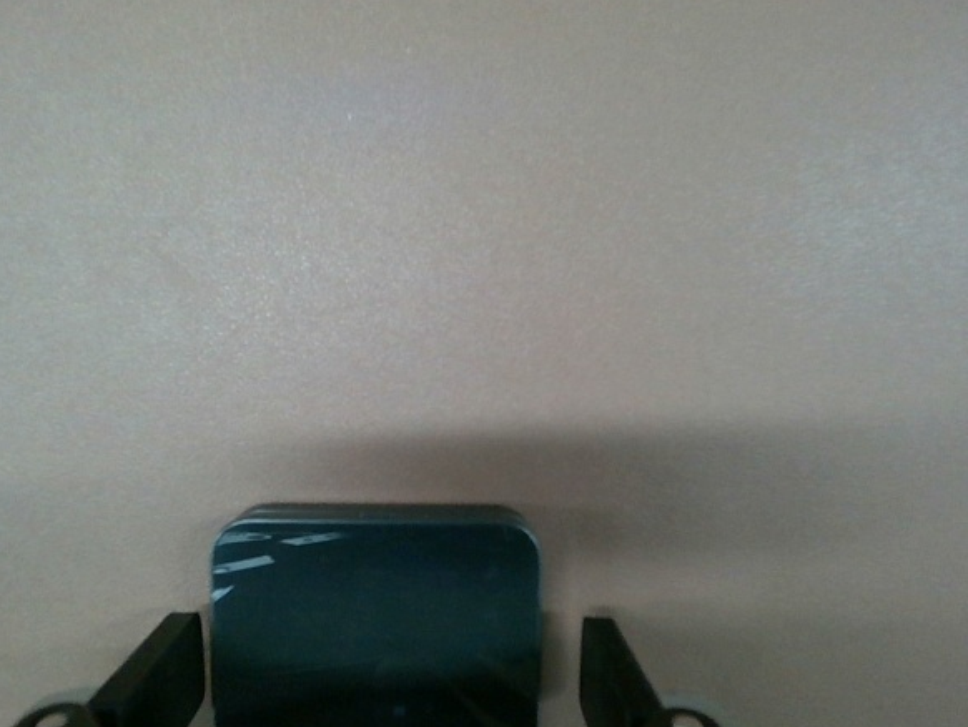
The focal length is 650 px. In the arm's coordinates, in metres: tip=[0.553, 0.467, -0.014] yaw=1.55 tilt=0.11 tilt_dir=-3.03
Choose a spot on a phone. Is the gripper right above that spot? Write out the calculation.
Phone: at (376, 652)
Spot straight below the gripper: (397, 632)
Offset right in the image ≈ -0.003 m
Offset up in the image ≈ 0.005 m (as if seen from straight overhead; perspective puts the point's pixel below the landing spot)
Image right, in the arm's axes = (cos(yaw), sin(yaw)) = (cos(1.55), sin(1.55)) = (0.021, 1.000)
Image up, in the arm's axes = (-sin(yaw), cos(yaw)) = (-1.000, 0.021)
Move = offset right × image right + offset up × image up = -0.003 × (0.021, 1.000) + 0.005 × (-1.000, 0.021) = (-0.005, -0.003) m
New position = tip + move = (0.553, 0.467) + (-0.005, -0.003) = (0.548, 0.464) m
Distance to move = √((-0.005)² + (-0.003)²) = 0.006 m
Lined up (within 0.02 m)? 0.006 < 0.02, so yes
